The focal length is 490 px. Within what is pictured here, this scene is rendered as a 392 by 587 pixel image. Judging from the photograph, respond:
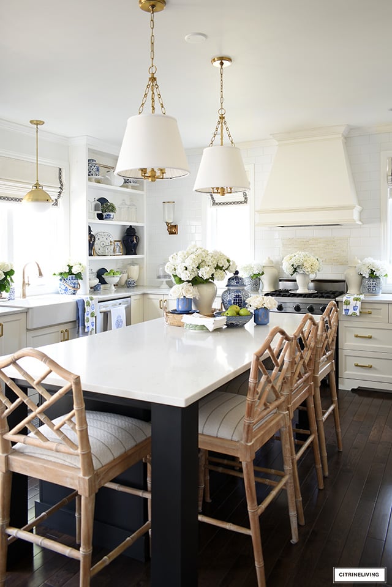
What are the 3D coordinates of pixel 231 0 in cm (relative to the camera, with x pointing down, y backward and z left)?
(-156, -264, -19)

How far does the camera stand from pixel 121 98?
13.9 ft

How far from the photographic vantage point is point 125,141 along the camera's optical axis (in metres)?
2.45

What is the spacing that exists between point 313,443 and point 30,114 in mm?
3854

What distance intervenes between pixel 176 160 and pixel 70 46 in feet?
4.58

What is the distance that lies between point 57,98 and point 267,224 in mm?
2497

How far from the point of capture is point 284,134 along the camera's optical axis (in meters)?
5.41

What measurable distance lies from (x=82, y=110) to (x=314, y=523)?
153 inches

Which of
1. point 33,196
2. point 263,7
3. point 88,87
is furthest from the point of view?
point 33,196

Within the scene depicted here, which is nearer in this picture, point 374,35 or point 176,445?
point 176,445

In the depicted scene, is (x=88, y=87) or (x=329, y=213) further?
(x=329, y=213)

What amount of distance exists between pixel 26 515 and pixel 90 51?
2.78 metres

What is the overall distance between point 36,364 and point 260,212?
12.5ft

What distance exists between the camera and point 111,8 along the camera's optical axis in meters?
2.69

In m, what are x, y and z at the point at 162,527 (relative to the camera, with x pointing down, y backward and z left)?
(0.84, -1.77, 0.12)

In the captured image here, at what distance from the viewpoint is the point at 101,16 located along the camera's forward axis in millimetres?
2787

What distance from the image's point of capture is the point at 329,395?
188 inches

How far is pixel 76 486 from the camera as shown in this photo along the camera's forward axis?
176 cm

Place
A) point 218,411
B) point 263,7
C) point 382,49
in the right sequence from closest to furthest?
point 218,411
point 263,7
point 382,49

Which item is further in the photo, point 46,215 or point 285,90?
point 46,215

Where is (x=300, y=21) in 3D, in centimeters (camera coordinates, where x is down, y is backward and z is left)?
(-158, -288, -61)

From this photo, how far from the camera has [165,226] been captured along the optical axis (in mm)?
6621

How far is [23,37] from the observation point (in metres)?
3.05
